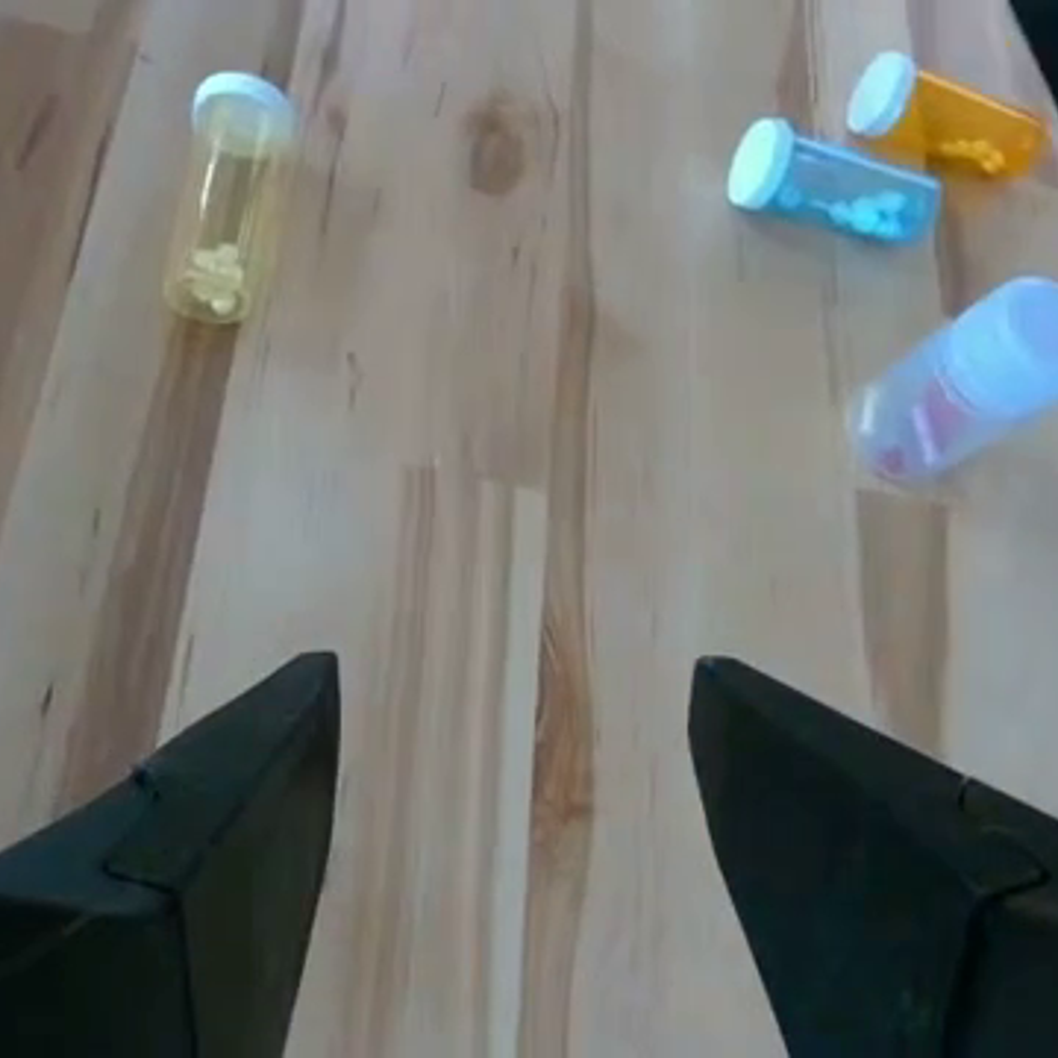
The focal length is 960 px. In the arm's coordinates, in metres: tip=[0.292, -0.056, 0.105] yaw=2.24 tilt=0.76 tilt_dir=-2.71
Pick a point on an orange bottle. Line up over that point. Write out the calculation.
Orange bottle: pixel (941, 121)
Going straight down, the gripper lands at: (377, 812)
Gap right in the picture ≈ 0.183 m
Gap up in the picture ≈ 0.228 m
Picture right, in the arm's axes = (cos(yaw), sin(yaw)) = (cos(2.24), sin(2.24)) = (-0.620, 0.784)
Picture up, in the arm's axes = (-sin(yaw), cos(yaw)) = (-0.784, -0.620)
Move = gap right · picture right + gap up · picture up = 0.183 · (-0.620, 0.784) + 0.228 · (-0.784, -0.620) = (-0.292, 0.002) m
New position = tip + move = (0.292, -0.056) + (-0.292, 0.002) = (0.000, -0.054) m
Length of the move = √((-0.292)² + 0.002²) = 0.292 m
Lined up already (within 0.02 m)? 0.292 ≥ 0.02, so no
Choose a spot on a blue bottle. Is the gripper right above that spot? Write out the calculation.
Blue bottle: pixel (830, 183)
Going straight down, the gripper lands at: (377, 812)
Gap right in the picture ≈ 0.134 m
Gap up in the picture ≈ 0.191 m
Picture right, in the arm's axes = (cos(yaw), sin(yaw)) = (cos(2.24), sin(2.24)) = (-0.620, 0.784)
Picture up, in the arm's axes = (-sin(yaw), cos(yaw)) = (-0.784, -0.620)
Move = gap right · picture right + gap up · picture up = 0.134 · (-0.620, 0.784) + 0.191 · (-0.784, -0.620) = (-0.233, -0.013) m
New position = tip + move = (0.292, -0.056) + (-0.233, -0.013) = (0.059, -0.069) m
Length of the move = √((-0.233)² + (-0.013)²) = 0.233 m
Lined up (within 0.02 m)? 0.233 ≥ 0.02, so no
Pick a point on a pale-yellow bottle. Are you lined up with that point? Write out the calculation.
Pale-yellow bottle: pixel (227, 236)
Going straight down, the gripper lands at: (377, 812)
Gap right in the picture ≈ -0.047 m
Gap up in the picture ≈ 0.150 m
Picture right, in the arm's axes = (cos(yaw), sin(yaw)) = (cos(2.24), sin(2.24)) = (-0.620, 0.784)
Picture up, in the arm's axes = (-sin(yaw), cos(yaw)) = (-0.784, -0.620)
Move = gap right · picture right + gap up · picture up = -0.047 · (-0.620, 0.784) + 0.150 · (-0.784, -0.620) = (-0.088, -0.130) m
New position = tip + move = (0.292, -0.056) + (-0.088, -0.130) = (0.204, -0.186) m
Length of the move = √((-0.088)² + (-0.130)²) = 0.157 m
Lined up (within 0.02 m)? 0.157 ≥ 0.02, so no
